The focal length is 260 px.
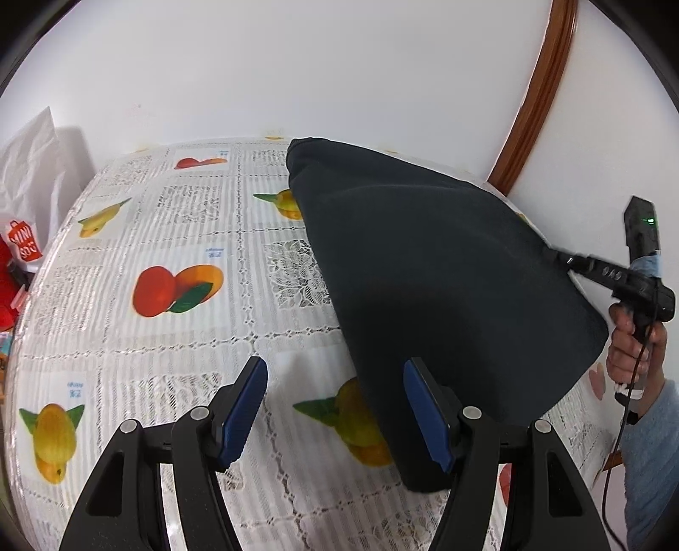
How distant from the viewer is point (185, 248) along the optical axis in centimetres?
20.9

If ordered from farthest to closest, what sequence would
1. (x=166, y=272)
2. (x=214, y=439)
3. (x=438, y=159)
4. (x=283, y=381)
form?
1. (x=438, y=159)
2. (x=166, y=272)
3. (x=283, y=381)
4. (x=214, y=439)

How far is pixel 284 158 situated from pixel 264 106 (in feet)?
0.413

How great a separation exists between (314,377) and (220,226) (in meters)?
0.174

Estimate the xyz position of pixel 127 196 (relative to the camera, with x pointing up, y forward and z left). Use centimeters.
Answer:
(12.2, 23.7, 26.2)

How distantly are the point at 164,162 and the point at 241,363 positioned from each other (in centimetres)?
34.8

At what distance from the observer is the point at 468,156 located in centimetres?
55.3

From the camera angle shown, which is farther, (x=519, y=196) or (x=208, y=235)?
(x=519, y=196)

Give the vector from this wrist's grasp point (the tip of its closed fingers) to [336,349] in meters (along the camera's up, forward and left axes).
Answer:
(-0.005, 0.051, -0.001)

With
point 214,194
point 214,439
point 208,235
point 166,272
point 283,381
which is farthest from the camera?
point 214,194

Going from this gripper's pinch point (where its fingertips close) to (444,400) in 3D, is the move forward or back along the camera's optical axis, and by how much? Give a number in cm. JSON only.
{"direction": "back", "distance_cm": 5.3}

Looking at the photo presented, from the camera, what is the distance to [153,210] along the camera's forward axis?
232 mm

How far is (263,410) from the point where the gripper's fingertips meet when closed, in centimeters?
5.8

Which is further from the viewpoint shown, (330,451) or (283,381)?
(283,381)

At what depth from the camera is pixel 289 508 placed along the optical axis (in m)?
0.106

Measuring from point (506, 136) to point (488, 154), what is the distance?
85mm

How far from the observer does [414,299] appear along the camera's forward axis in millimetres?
160

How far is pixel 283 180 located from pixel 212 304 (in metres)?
0.209

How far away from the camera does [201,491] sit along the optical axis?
0.135 ft

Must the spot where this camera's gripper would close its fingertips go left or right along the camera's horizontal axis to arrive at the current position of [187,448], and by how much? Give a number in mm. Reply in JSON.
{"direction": "left", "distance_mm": 41}

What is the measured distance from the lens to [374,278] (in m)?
0.169

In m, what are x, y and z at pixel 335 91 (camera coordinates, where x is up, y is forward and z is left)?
(0.365, 0.373, -0.001)

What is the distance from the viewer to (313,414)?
0.148m

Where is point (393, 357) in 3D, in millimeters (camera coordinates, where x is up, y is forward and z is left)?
(-36, 139, -32)

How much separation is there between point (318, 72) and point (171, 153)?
0.941ft

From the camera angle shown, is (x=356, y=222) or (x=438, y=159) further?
(x=438, y=159)

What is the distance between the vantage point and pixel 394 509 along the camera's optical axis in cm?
11.4
